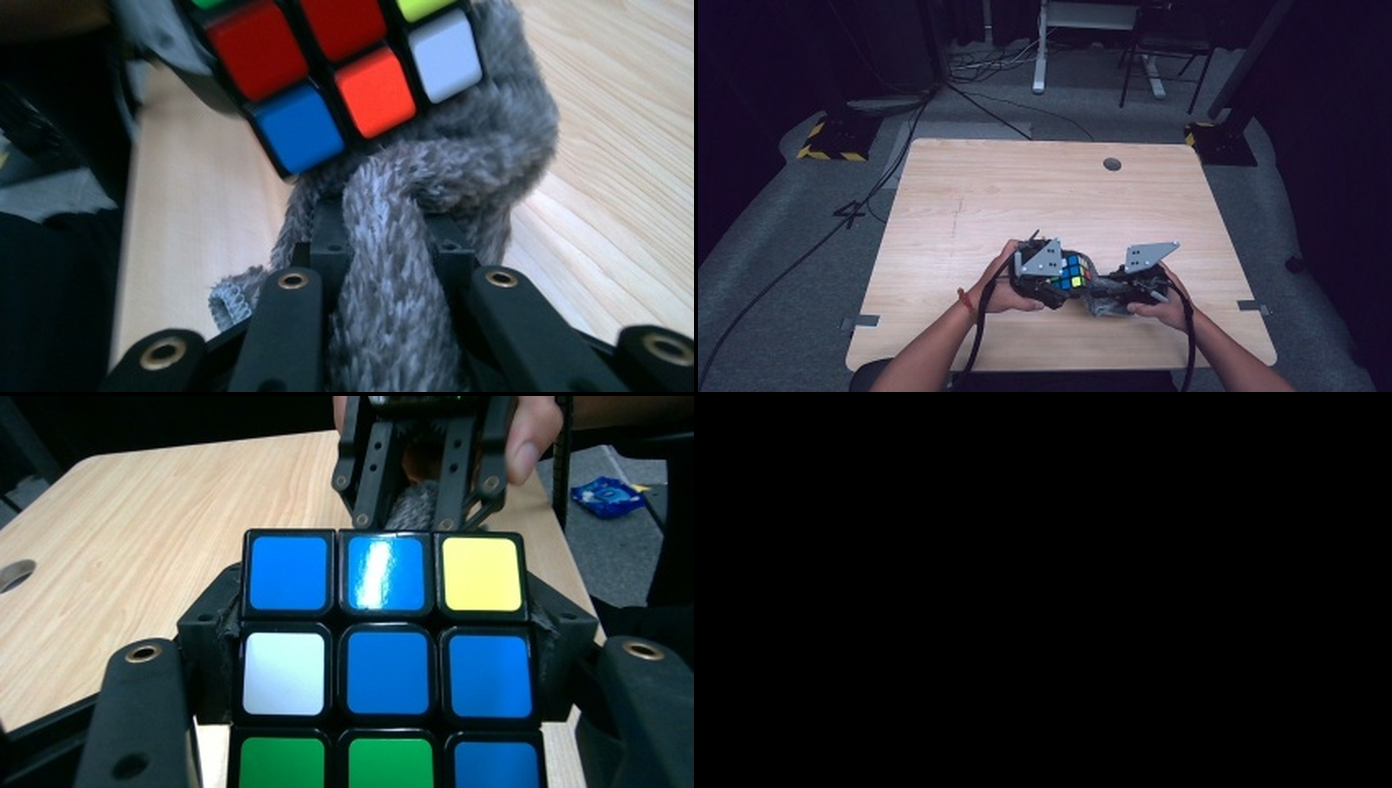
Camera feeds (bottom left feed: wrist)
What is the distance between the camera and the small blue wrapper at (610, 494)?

roughly 132.9 cm

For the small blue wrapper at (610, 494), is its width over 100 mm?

yep

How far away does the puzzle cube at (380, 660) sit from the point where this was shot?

roughly 7.4 cm

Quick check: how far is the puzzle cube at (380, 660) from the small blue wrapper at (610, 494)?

roughly 164.4 cm

